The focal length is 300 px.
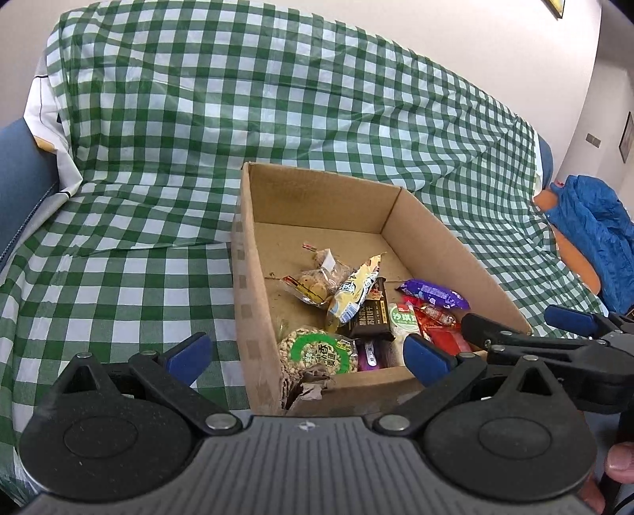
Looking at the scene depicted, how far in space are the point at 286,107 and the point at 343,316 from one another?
490mm

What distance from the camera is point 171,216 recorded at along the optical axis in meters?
0.45

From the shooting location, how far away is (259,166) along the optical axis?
0.40 metres

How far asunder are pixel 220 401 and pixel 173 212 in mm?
336

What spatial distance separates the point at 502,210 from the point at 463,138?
35.8cm

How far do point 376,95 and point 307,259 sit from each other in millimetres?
487

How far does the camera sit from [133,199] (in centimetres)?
45.4

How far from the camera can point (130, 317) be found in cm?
29.1

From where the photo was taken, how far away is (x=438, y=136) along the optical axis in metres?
0.71

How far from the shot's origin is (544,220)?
0.90 meters

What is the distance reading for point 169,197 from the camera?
0.48 metres

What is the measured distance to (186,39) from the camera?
432mm

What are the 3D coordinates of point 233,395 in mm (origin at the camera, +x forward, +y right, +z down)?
(260, -74, 127)

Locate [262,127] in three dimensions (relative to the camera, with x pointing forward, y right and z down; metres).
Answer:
(0.565, -0.099, -0.288)

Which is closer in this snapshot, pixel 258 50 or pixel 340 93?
pixel 258 50

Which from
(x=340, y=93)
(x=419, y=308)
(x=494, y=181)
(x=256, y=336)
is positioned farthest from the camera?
(x=494, y=181)

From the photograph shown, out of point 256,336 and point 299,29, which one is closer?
point 256,336

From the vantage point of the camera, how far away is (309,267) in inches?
15.80

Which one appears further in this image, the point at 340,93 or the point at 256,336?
the point at 340,93

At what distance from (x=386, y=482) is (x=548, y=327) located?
0.68 m

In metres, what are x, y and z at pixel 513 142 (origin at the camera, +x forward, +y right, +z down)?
(0.869, 0.792, -0.476)

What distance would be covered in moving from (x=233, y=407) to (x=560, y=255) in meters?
1.15

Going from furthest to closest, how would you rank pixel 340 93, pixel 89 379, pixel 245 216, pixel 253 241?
pixel 340 93 → pixel 245 216 → pixel 253 241 → pixel 89 379
